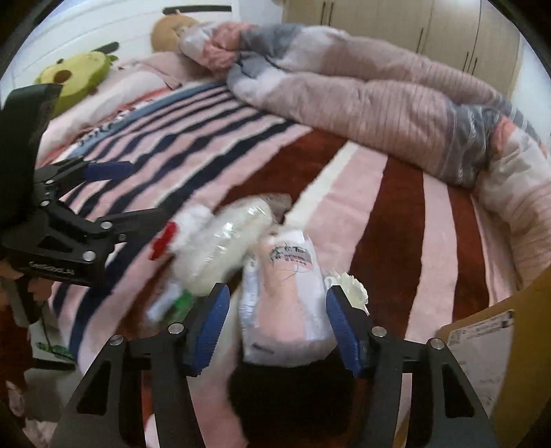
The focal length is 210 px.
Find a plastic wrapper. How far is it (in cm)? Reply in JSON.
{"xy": [215, 252], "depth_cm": 14.1}
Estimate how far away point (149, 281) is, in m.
0.171
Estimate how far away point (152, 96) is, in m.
0.482
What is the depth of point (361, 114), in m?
0.313
